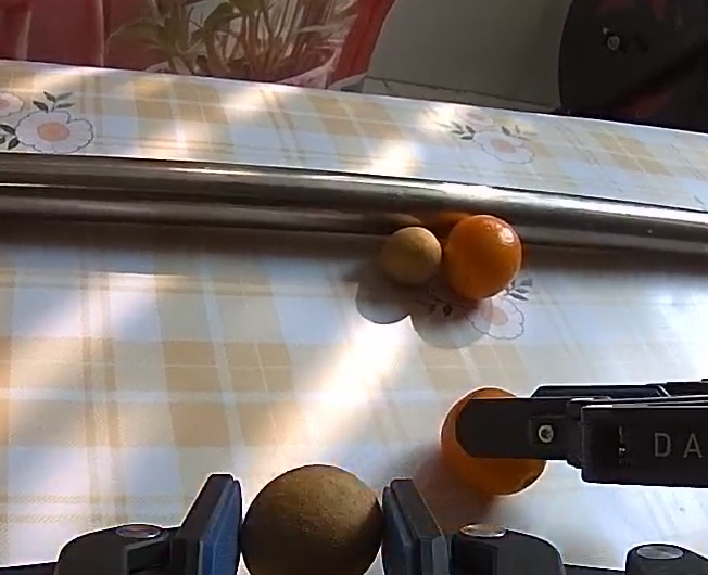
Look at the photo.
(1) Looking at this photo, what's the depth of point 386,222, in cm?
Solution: 36.0 cm
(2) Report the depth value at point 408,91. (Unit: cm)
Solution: 156.1 cm
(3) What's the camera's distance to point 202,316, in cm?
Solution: 30.5 cm
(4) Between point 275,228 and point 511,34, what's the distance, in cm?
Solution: 130.3 cm
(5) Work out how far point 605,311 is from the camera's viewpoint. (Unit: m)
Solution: 0.384 m
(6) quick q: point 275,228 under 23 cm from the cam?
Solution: No
